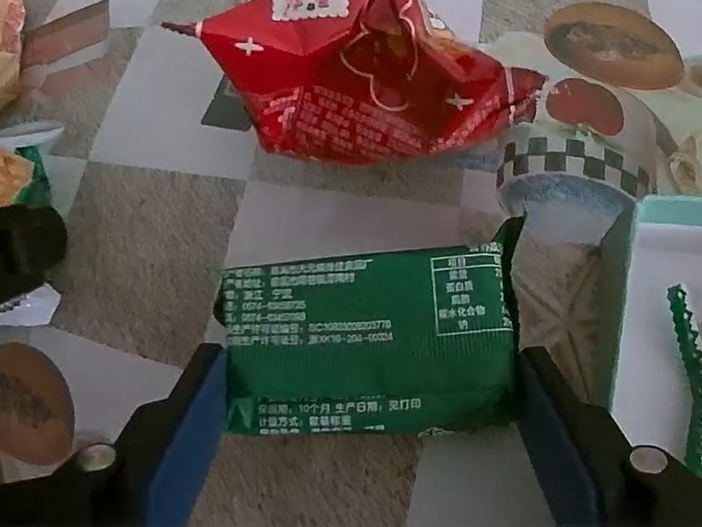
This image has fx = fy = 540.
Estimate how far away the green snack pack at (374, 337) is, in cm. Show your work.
Actual size ≈ 4.1 cm
Opposite edges: (368, 254), (383, 432)
Size in the image = √((383 - 368)² + (432 - 254)²) = 179 px
Depth = focal length · actual size / size in the image = 540 · 4.1 / 179 = 12.4 cm
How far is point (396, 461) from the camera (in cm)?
13.0
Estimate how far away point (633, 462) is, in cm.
6.9
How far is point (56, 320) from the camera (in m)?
0.155
